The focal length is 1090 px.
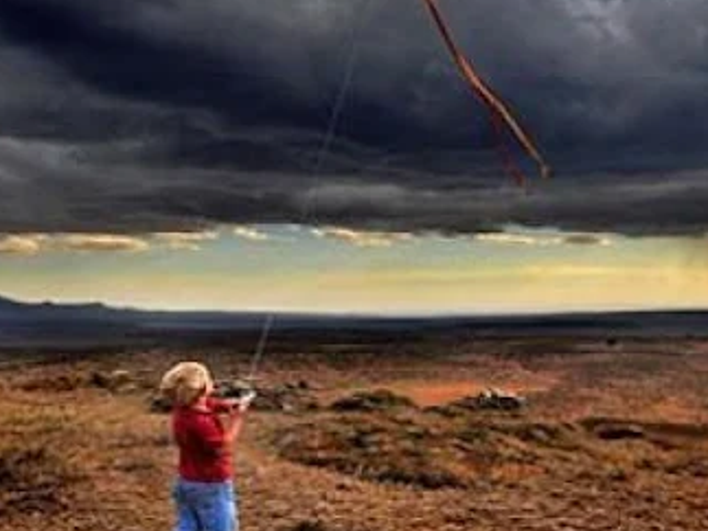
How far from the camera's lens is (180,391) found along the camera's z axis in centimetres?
1045

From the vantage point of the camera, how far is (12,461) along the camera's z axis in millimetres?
16364

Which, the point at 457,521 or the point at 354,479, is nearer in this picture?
the point at 457,521

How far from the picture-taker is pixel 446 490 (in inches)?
614

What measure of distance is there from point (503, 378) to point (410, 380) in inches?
160

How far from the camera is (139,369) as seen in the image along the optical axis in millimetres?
40164

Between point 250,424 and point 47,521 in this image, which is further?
point 250,424

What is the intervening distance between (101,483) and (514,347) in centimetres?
5631

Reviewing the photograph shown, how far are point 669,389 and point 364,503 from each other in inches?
970

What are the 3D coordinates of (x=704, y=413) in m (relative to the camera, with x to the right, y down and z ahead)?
(9.57, 4.07, 29.07)

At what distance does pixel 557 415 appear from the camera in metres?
27.4

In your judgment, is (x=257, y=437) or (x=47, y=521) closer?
(x=47, y=521)

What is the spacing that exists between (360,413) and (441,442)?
19.2ft

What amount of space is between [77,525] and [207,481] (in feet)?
12.8

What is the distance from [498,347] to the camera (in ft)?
237

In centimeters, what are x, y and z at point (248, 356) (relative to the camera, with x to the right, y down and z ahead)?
(-488, 428, 5255)

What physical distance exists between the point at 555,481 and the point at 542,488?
0.62 meters

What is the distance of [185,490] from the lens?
1052 centimetres

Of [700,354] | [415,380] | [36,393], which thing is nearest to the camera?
[36,393]

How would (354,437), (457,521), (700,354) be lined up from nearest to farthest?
(457,521) < (354,437) < (700,354)

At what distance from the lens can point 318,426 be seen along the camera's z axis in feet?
72.8

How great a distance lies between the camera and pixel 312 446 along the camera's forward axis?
19.6 m

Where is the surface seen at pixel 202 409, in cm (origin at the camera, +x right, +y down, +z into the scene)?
(-140, 135, 1055)
